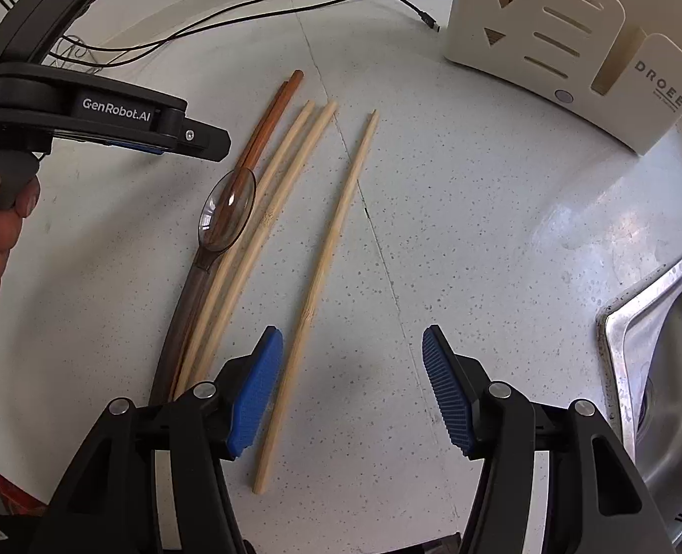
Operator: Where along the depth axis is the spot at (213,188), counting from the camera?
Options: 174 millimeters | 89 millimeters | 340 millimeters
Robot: 174 millimeters
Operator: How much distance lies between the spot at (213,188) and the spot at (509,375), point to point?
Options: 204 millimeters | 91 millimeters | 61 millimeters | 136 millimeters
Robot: 204 millimeters
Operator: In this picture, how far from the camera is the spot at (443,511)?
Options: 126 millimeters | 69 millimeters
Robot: 126 millimeters
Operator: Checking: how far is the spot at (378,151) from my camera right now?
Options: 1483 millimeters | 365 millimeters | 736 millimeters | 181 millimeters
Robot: 181 millimeters
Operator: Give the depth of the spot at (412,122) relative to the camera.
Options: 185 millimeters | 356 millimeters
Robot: 185 millimeters
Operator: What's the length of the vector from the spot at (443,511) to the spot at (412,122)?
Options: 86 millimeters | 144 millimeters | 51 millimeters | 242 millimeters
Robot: 242 millimeters
